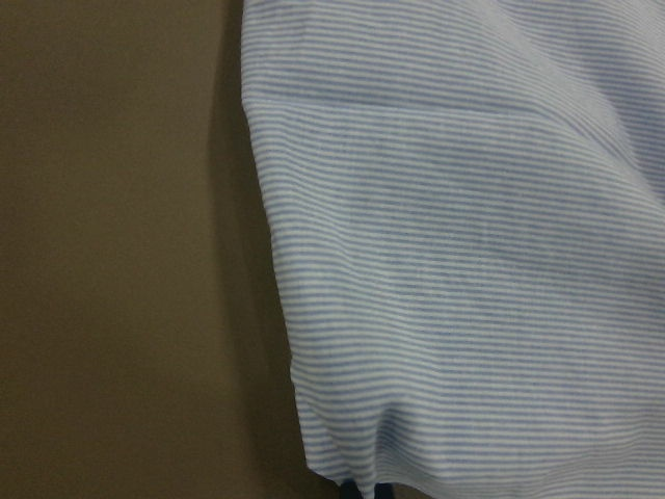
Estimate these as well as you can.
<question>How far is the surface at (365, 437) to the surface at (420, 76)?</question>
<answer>About 12.1 cm.</answer>
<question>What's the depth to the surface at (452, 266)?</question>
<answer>16.9 cm.</answer>
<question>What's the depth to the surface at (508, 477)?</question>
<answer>Close to 15.5 cm.</answer>
